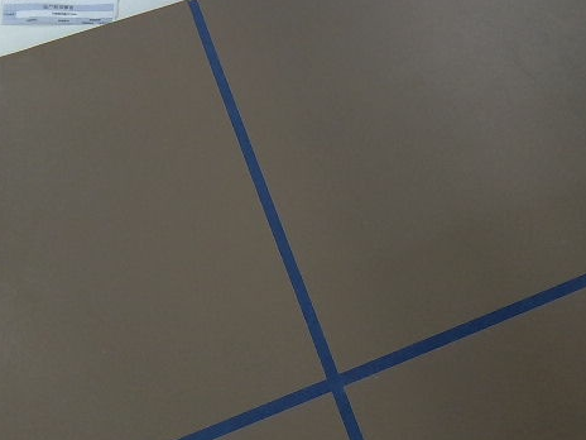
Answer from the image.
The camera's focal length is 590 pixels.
Question: Where in the image can you see the paper label? Write unknown for anything that's not in the picture.
Answer: (57, 6)

